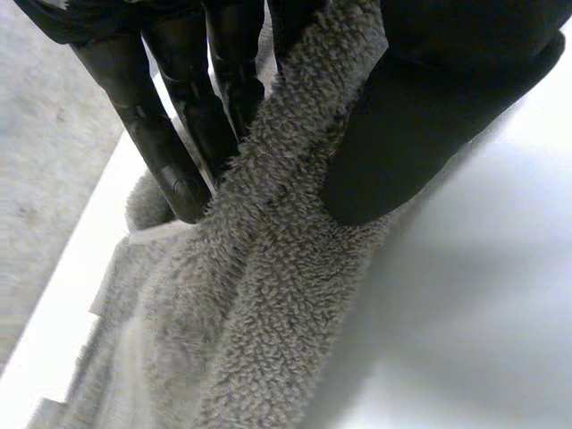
[INFO] real distance the point at x=63, y=213 to the point at x=52, y=178: 64 millimetres.
[INFO] distance from camera to the point at x=52, y=178: 590 millimetres.
[INFO] camera range to the point at x=43, y=144: 599 millimetres.
[INFO] the point at x=88, y=237 camera range: 518 millimetres.
[INFO] the point at x=34, y=301 range from camera: 505 millimetres.
